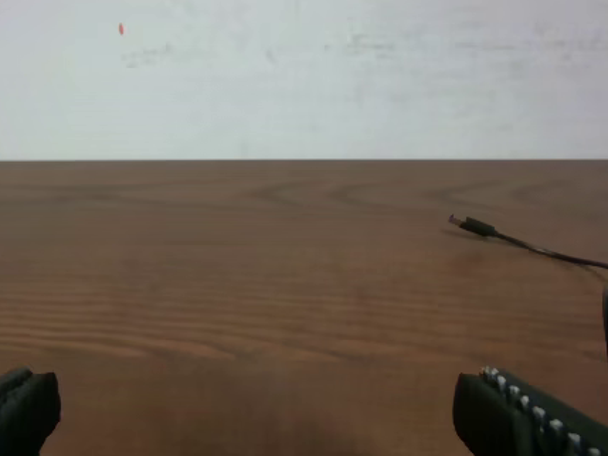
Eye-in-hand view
Q1. Which is the more distant of the point at (560, 162) and the point at (289, 404)?
A1. The point at (560, 162).

Q2. Give me the range from the camera to the point at (364, 387). Report lengths in mm.
A2. 301 millimetres.

Q3. please estimate depth for the point at (571, 33)
Report lengths in mm.
A3. 552 millimetres.

Q4. Distance from camera: which is greater, the point at (268, 254) or the point at (403, 44)?
A4. The point at (403, 44).

Q5. How far is the point at (125, 374) from me, looking through this camera? Report lengths in mm.
A5. 299 millimetres.

